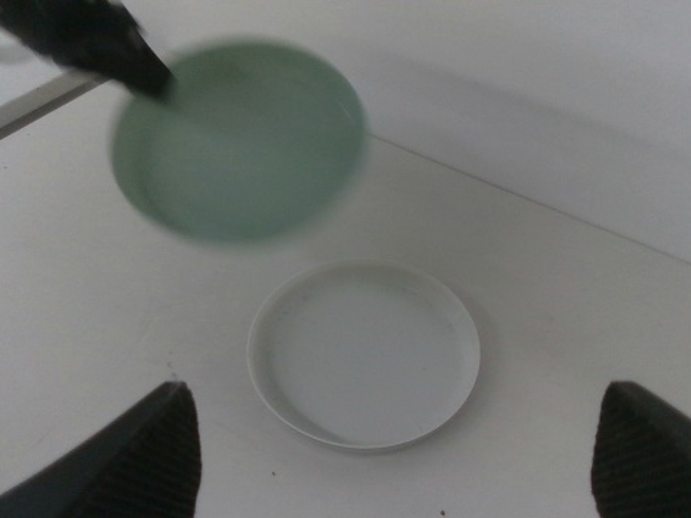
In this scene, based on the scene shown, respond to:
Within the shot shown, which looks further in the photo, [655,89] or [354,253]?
[354,253]

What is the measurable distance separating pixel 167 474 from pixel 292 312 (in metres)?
0.47

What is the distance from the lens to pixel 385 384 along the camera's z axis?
1.713ft

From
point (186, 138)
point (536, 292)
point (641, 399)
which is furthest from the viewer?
point (536, 292)

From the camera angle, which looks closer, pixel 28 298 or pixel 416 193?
pixel 28 298

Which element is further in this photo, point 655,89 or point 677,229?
point 677,229

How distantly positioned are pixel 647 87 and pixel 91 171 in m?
0.54

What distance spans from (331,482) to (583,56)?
0.40 meters

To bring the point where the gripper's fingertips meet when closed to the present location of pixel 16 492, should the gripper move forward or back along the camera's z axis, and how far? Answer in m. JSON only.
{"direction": "back", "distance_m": 0.038}

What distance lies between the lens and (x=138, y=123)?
49.1cm

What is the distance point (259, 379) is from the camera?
1.699ft

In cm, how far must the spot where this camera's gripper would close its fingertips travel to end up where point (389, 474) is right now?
37.8

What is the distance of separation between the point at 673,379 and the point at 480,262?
0.19m

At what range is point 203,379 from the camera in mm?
528

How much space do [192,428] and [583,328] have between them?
19.99 inches

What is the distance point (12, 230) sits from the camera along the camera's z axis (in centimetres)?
63.6

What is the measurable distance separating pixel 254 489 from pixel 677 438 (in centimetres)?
41.5

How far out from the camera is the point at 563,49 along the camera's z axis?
1.817 feet

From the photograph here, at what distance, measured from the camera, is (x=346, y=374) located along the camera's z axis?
528 mm

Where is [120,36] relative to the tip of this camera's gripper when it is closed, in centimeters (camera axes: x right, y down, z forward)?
(-15.7, -17.7, 31.3)

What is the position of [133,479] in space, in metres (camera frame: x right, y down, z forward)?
(-0.029, 0.030, 0.090)

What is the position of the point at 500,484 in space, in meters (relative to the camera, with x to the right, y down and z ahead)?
(0.112, 0.163, 0.470)

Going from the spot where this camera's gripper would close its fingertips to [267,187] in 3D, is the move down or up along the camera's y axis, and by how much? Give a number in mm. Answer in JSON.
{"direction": "up", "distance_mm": 85}

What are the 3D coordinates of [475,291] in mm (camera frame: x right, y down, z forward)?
(119, 29, 589)

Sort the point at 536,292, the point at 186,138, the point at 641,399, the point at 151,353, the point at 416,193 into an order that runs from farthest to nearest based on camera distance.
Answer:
the point at 416,193 → the point at 536,292 → the point at 151,353 → the point at 186,138 → the point at 641,399

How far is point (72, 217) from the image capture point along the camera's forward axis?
2.129 feet

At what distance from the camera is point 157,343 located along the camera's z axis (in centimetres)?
55.1
